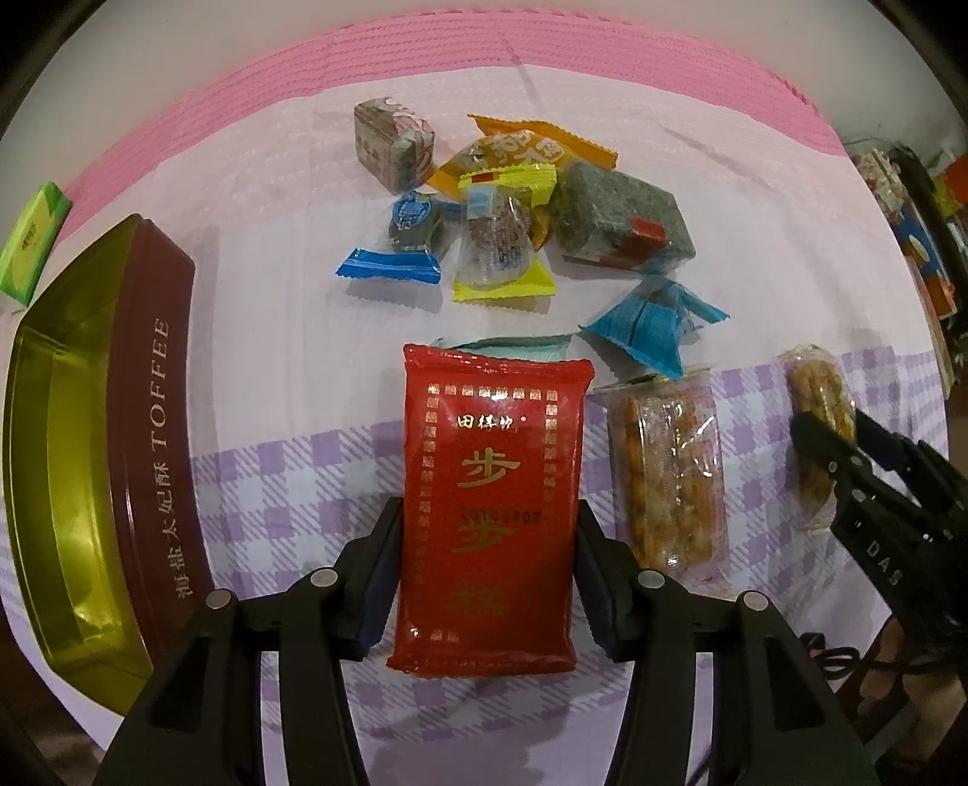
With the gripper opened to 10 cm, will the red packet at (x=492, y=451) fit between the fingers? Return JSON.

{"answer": true}

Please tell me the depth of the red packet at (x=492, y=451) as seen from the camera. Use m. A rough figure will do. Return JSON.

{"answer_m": 0.10}

